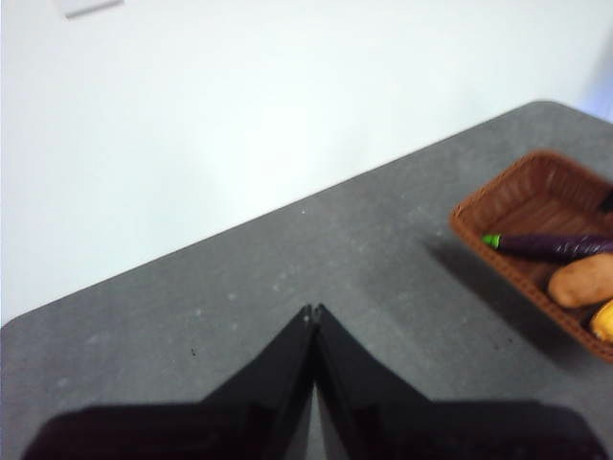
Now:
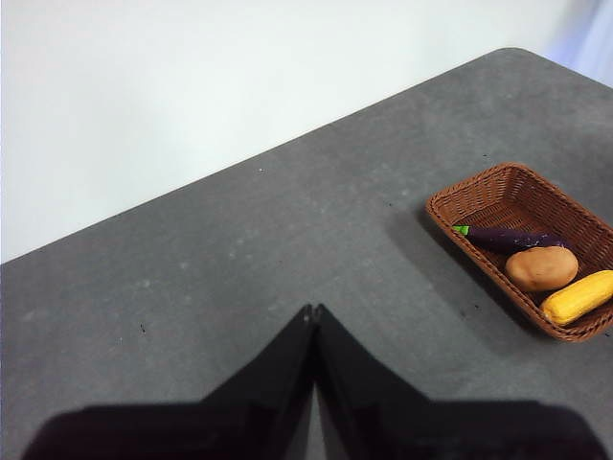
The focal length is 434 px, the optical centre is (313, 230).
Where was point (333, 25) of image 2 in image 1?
[371, 84]
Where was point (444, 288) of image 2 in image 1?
[478, 323]
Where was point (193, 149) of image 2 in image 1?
[244, 193]
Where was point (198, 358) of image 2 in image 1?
hidden
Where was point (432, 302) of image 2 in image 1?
[466, 335]
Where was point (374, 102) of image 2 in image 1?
[410, 151]
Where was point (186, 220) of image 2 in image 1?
[235, 257]
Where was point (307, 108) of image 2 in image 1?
[347, 157]
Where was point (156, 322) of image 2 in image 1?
[205, 347]
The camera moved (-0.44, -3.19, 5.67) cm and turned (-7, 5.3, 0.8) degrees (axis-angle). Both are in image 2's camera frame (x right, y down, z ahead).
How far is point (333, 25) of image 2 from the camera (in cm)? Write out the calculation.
Match in image 1: (371, 84)
Lens distortion: small
With the camera's turn undone = (371, 84) rotated by (7, -5.3, -0.8) degrees = (330, 23)
Shift in x = 330 − 333 = -3 px, too small to triangulate
Depth ≈ 81.4 cm
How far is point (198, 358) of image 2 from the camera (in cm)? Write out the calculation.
Match in image 1: hidden, so can't triangulate
Depth ≈ 62.4 cm
